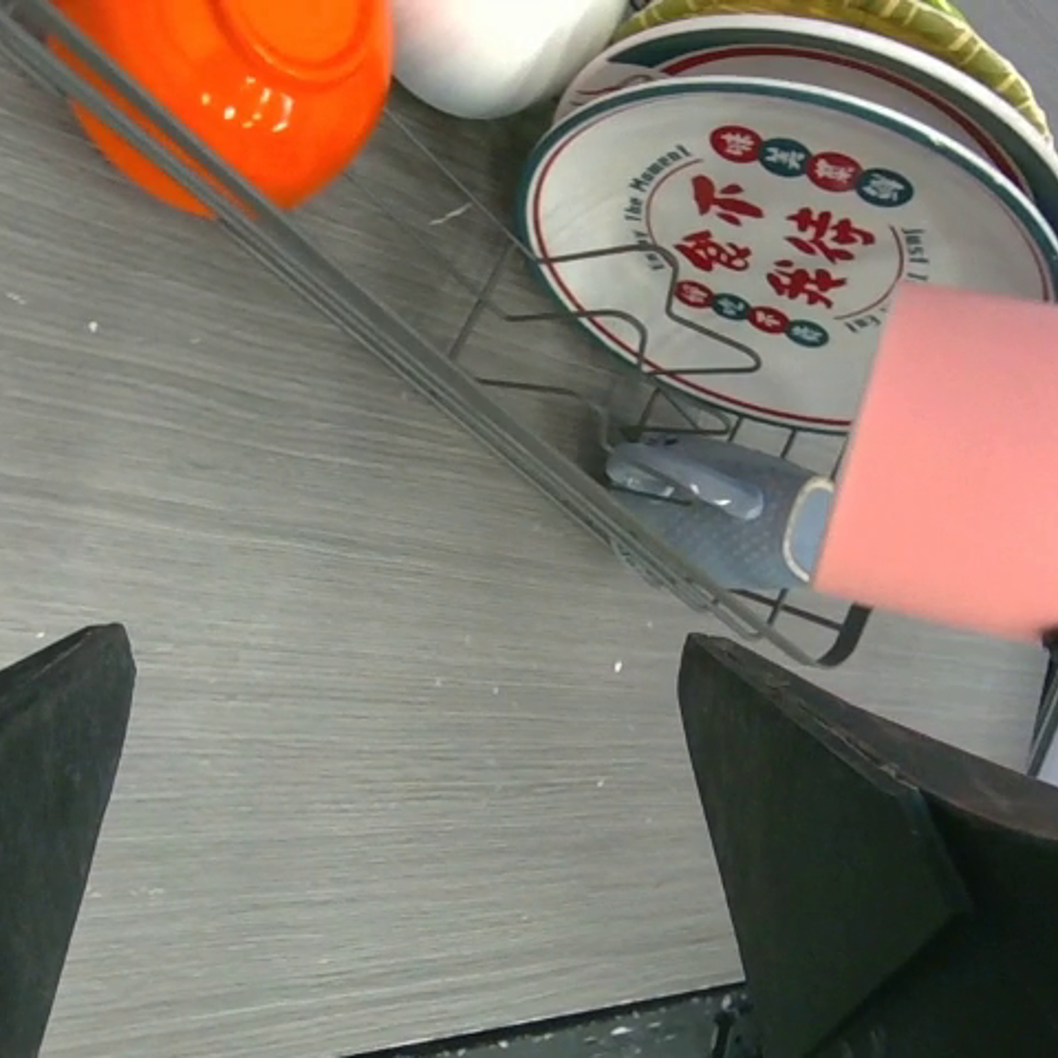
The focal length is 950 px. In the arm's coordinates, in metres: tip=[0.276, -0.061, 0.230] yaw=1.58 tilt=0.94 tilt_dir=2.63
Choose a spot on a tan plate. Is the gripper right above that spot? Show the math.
Tan plate: at (959, 49)
Where the gripper would land: (53, 533)
Gap right in the picture ≈ 0.221 m
Gap up in the picture ≈ 0.149 m
Picture right, in the arm's axes = (cos(yaw), sin(yaw)) = (cos(1.58), sin(1.58)) = (-0.009, 1.000)
Picture up, in the arm's axes = (-sin(yaw), cos(yaw)) = (-1.000, -0.009)
Move = gap right × picture right + gap up × picture up = 0.221 × (-0.009, 1.000) + 0.149 × (-1.000, -0.009) = (-0.151, 0.220) m
Target = tip + move = (0.276, -0.061) + (-0.151, 0.220) = (0.125, 0.159) m
Distance to move = √((-0.151)² + 0.220²) = 0.267 m
Lined up (within 0.02 m)? 0.267 ≥ 0.02, so no
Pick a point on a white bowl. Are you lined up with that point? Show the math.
White bowl: at (492, 54)
Where the gripper would land: (53, 533)
Gap right in the picture ≈ 0.135 m
Gap up in the picture ≈ 0.165 m
Picture right, in the arm's axes = (cos(yaw), sin(yaw)) = (cos(1.58), sin(1.58)) = (-0.009, 1.000)
Picture up, in the arm's axes = (-sin(yaw), cos(yaw)) = (-1.000, -0.009)
Move = gap right × picture right + gap up × picture up = 0.135 × (-0.009, 1.000) + 0.165 × (-1.000, -0.009) = (-0.166, 0.134) m
Target = tip + move = (0.276, -0.061) + (-0.166, 0.134) = (0.110, 0.073) m
Distance to move = √((-0.166)² + 0.134²) = 0.213 m
Lined up (within 0.02 m)? 0.213 ≥ 0.02, so no
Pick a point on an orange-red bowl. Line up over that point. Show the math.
Orange-red bowl: at (265, 71)
Where the gripper would land: (53, 533)
Gap right in the picture ≈ 0.041 m
Gap up in the picture ≈ 0.136 m
Picture right, in the arm's axes = (cos(yaw), sin(yaw)) = (cos(1.58), sin(1.58)) = (-0.009, 1.000)
Picture up, in the arm's axes = (-sin(yaw), cos(yaw)) = (-1.000, -0.009)
Move = gap right × picture right + gap up × picture up = 0.041 × (-0.009, 1.000) + 0.136 × (-1.000, -0.009) = (-0.136, 0.040) m
Target = tip + move = (0.276, -0.061) + (-0.136, 0.040) = (0.140, -0.021) m
Distance to move = √((-0.136)² + 0.040²) = 0.142 m
Lined up to begin with (within 0.02 m)? 0.142 ≥ 0.02, so no
